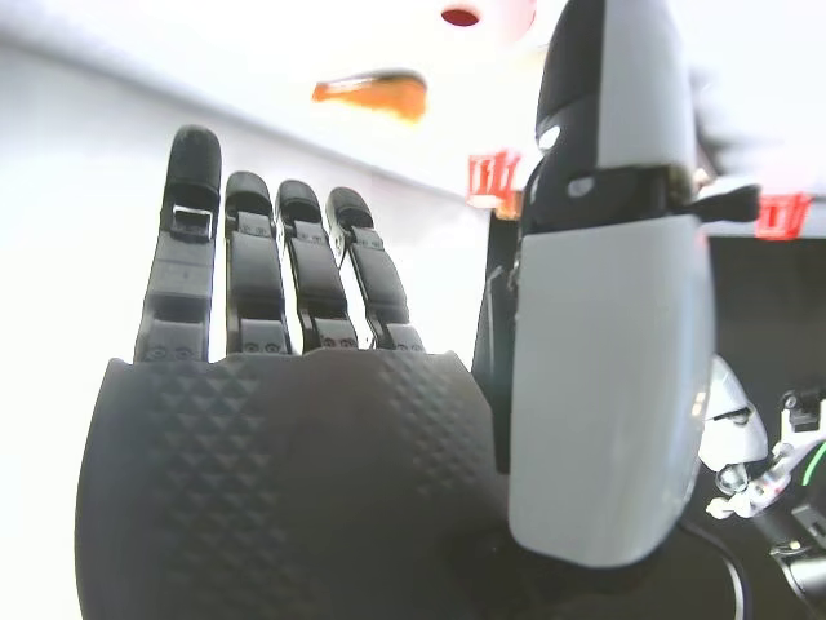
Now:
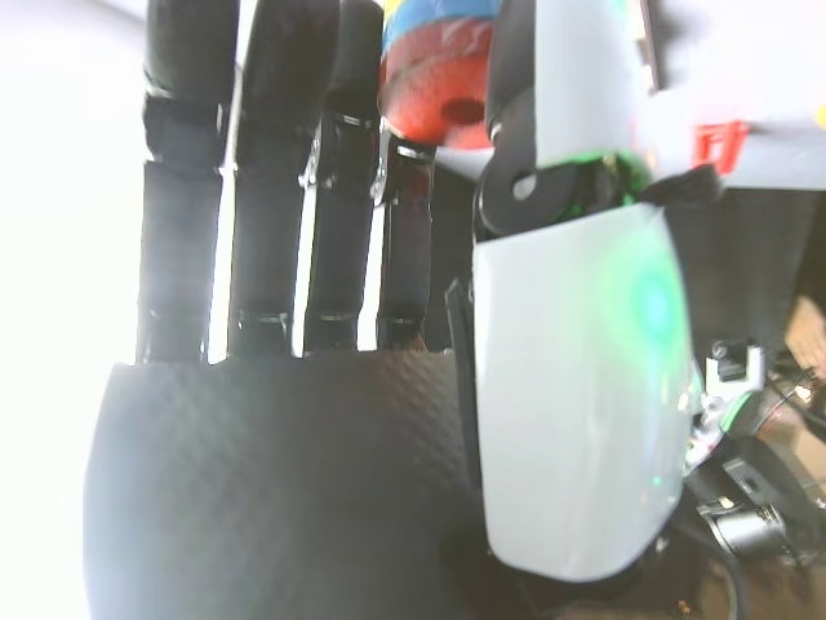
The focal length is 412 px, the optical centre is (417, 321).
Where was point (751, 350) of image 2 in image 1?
[822, 402]
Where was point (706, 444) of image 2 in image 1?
[773, 488]
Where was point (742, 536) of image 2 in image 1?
[812, 578]
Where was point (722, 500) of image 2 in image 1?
[791, 542]
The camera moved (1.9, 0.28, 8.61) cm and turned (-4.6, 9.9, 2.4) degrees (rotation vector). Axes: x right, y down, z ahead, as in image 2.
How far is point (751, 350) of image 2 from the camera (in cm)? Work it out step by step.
Match in image 1: (822, 402)
Lens distortion: too large to triangulate
Estimated depth ≈ 37.3 cm
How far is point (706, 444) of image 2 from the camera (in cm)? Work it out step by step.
Match in image 1: (773, 488)
Lens distortion: too large to triangulate
Estimated depth ≈ 34.5 cm
